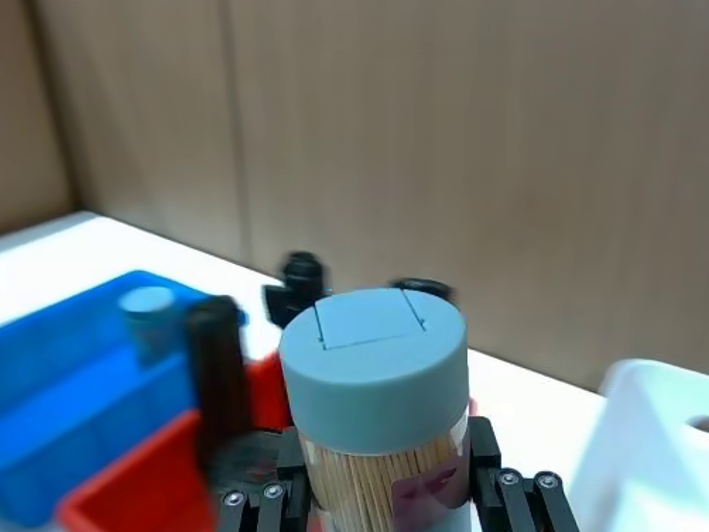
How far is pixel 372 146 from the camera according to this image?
1.915 ft

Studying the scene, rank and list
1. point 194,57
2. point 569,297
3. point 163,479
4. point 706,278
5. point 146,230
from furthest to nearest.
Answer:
point 146,230 → point 194,57 → point 569,297 → point 706,278 → point 163,479

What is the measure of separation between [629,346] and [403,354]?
1.488 ft

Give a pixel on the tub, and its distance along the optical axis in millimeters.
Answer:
(374, 416), 117 millimeters

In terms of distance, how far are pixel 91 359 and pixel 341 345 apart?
0.53 m

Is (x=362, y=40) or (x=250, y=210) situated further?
(x=250, y=210)

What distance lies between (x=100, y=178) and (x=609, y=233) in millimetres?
768

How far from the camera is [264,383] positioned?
469 mm

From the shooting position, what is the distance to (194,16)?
65.6 centimetres

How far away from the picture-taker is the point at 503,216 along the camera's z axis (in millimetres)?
527

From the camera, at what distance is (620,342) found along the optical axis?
1.656 ft

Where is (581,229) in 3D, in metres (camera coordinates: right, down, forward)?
(0.202, -0.033, 0.487)

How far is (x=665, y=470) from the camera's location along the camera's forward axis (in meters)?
0.41

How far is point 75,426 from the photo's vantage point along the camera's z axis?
0.40 meters

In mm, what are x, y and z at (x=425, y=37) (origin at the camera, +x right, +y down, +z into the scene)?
(65, -209, 505)

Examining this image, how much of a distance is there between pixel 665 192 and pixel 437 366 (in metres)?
0.40

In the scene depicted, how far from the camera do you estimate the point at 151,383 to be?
45.1 cm

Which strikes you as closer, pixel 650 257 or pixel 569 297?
pixel 650 257
